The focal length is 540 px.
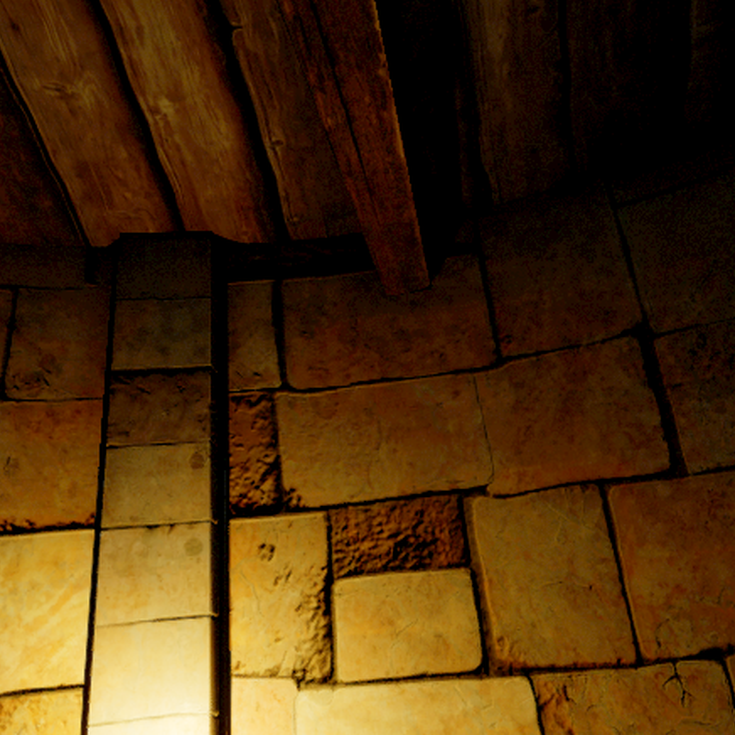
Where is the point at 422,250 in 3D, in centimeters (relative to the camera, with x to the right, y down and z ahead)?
(24, -52, 246)

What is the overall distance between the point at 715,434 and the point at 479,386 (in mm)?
959

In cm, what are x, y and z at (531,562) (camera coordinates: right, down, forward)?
(69, 83, 226)

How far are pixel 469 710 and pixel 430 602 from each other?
43 cm

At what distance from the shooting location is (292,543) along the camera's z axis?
2.39m

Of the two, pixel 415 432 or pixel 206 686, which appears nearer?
pixel 206 686

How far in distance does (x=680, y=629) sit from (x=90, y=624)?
2.34 m

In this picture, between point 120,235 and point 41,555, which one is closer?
point 41,555

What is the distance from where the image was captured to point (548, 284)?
265cm

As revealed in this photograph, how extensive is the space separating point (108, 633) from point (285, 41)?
2.33 meters

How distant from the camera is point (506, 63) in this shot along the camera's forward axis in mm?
2110

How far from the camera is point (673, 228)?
8.26 feet

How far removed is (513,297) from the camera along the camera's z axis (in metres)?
2.69

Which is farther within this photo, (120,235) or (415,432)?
(120,235)

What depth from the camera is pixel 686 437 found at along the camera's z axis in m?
2.23

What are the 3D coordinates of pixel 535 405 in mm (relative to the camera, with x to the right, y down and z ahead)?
(761, 181, 2479)

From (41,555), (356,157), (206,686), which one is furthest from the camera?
(41,555)

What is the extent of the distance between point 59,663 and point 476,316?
2.40 metres

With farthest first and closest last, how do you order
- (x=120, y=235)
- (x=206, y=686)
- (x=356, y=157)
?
(x=120, y=235) → (x=206, y=686) → (x=356, y=157)

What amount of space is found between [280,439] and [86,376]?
1.00 metres

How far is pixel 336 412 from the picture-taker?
8.62ft

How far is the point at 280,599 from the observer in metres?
2.30

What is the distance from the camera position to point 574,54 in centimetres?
211
